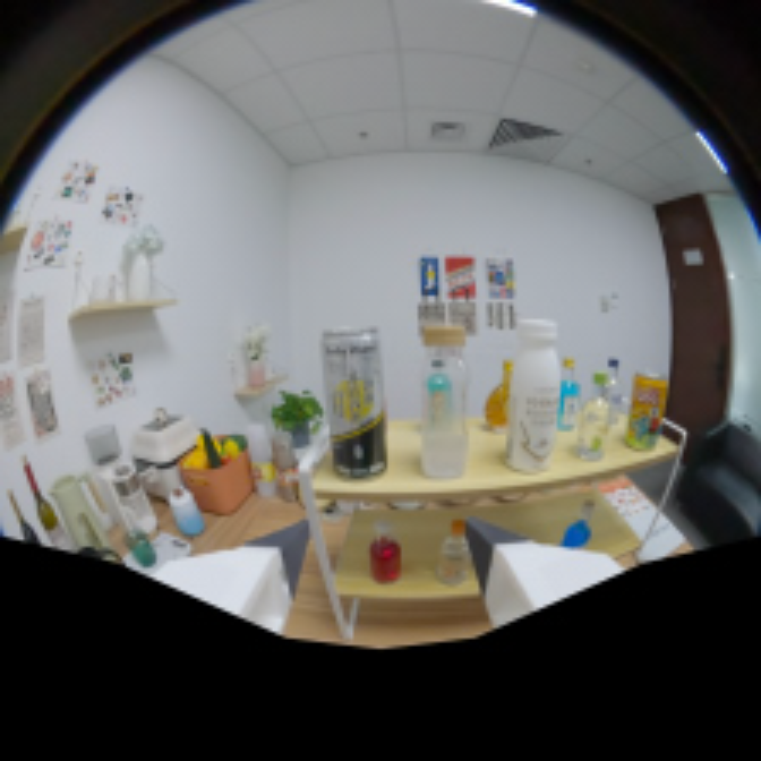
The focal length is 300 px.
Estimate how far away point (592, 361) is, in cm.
193.5
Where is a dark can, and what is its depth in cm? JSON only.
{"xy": [355, 405], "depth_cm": 25.9}
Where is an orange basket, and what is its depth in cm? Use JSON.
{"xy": [219, 477], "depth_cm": 64.3}
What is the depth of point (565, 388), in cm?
34.6
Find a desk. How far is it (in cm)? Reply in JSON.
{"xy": [239, 524], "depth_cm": 64.7}
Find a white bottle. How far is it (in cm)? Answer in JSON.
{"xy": [535, 399], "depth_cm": 24.7}
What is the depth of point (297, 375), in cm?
219.6
